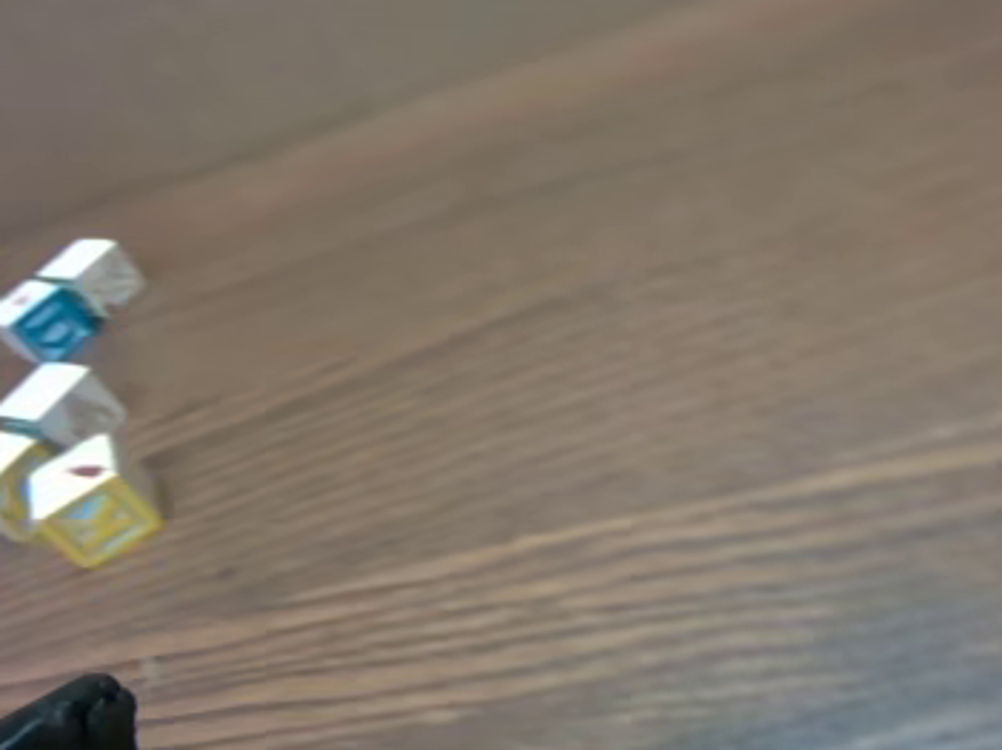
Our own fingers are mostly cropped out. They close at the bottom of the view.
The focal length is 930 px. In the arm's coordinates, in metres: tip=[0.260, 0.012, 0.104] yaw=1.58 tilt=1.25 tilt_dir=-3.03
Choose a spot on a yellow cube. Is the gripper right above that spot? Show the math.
Yellow cube: at (95, 511)
Where the gripper would land: below the picture
Offset right in the picture ≈ -0.225 m
Offset up in the picture ≈ 0.158 m
Picture right, in the arm's axes = (cos(yaw), sin(yaw)) = (cos(1.58), sin(1.58)) = (-0.009, 1.000)
Picture up, in the arm's axes = (-sin(yaw), cos(yaw)) = (-1.000, -0.009)
Move = offset right × picture right + offset up × picture up = -0.225 × (-0.009, 1.000) + 0.158 × (-1.000, -0.009) = (-0.156, -0.226) m
Goal = tip + move = (0.260, 0.012) + (-0.156, -0.226) = (0.104, -0.214) m
Length of the move = √((-0.156)² + (-0.226)²) = 0.275 m
Lined up (within 0.02 m)? 0.275 ≥ 0.02, so no
